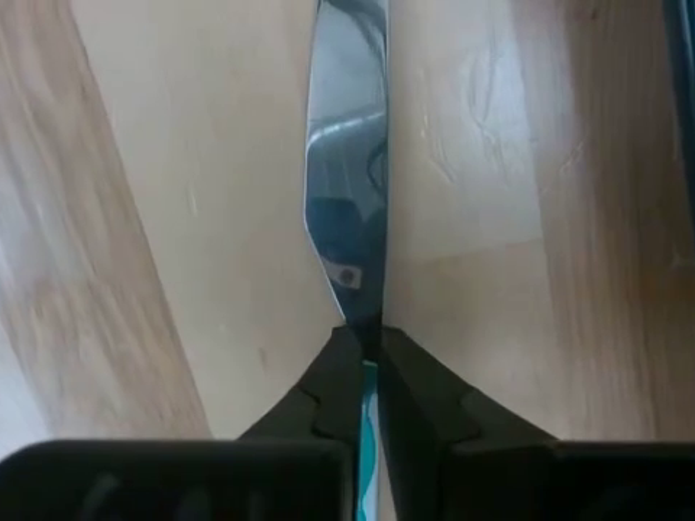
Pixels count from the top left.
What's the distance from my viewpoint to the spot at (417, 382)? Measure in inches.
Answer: 3.0
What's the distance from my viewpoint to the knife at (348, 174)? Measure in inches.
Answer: 3.5
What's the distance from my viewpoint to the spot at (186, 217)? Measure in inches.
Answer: 3.7
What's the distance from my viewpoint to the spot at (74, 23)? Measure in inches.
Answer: 3.4
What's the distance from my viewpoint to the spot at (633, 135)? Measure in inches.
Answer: 3.4
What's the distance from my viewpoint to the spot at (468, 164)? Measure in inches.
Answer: 3.5
